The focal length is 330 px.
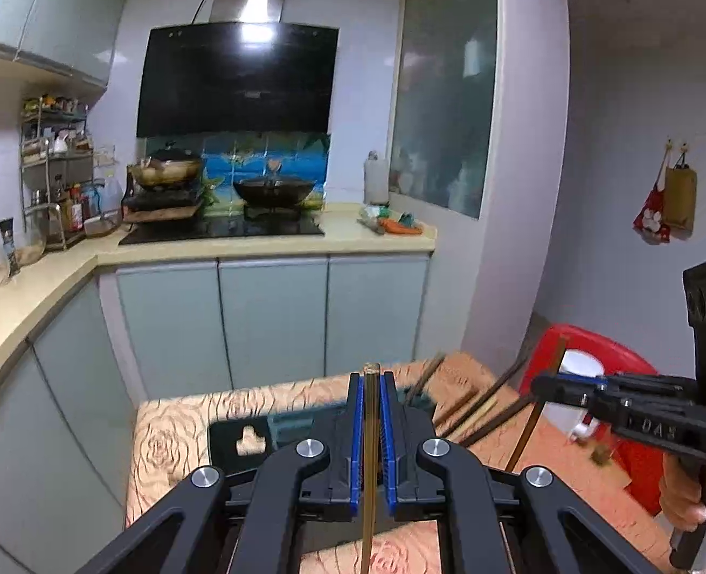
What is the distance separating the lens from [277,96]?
121.1cm

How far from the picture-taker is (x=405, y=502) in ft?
0.192

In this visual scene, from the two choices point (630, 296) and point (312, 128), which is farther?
point (630, 296)

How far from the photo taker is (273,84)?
3.882ft

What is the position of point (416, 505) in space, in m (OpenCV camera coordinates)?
(0.013, 0.046, 0.059)

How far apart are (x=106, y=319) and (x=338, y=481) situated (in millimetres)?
1210

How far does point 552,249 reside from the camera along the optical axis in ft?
6.811

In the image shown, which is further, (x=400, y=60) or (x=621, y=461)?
(x=400, y=60)

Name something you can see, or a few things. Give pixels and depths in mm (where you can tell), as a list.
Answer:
- red stool [604, 355]: 725 mm
- light wooden chopstick [368, 484]

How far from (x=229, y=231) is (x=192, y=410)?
0.766 m

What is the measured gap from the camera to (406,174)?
1.402 metres

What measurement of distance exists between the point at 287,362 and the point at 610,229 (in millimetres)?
2003

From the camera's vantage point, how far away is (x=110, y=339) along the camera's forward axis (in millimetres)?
947

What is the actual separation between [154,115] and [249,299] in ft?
2.955

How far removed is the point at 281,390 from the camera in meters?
0.533

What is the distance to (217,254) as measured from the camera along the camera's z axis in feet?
3.199

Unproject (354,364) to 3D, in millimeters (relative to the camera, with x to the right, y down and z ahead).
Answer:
(7, 303, 1289)
